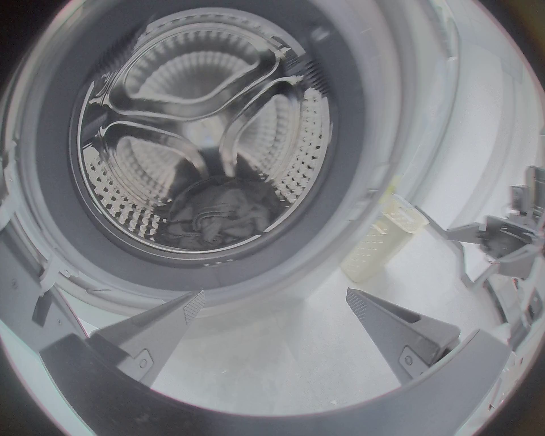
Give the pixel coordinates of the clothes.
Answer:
[218,213]

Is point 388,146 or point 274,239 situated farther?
point 274,239

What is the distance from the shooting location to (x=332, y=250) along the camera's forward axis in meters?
0.25

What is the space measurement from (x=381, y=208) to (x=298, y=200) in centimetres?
14.4

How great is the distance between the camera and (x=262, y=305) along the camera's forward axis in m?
0.30

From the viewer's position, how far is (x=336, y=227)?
0.641 feet

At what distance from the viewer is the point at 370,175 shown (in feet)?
0.50

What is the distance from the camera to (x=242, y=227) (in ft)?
0.87

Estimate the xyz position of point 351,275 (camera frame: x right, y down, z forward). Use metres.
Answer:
(0.364, 0.263, 0.599)

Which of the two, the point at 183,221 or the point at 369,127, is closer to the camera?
the point at 369,127

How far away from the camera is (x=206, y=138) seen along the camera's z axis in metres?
0.28

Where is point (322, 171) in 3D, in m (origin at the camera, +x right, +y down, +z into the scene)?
(0.068, -0.062, 0.184)

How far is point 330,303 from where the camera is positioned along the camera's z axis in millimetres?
504

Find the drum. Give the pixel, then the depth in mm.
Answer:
[187, 113], 237 mm

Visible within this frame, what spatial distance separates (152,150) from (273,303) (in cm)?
45.2

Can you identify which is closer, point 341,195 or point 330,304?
point 341,195

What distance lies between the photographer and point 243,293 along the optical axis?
219 millimetres

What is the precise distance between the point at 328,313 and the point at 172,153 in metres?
0.70

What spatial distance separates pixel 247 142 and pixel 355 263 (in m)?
0.62
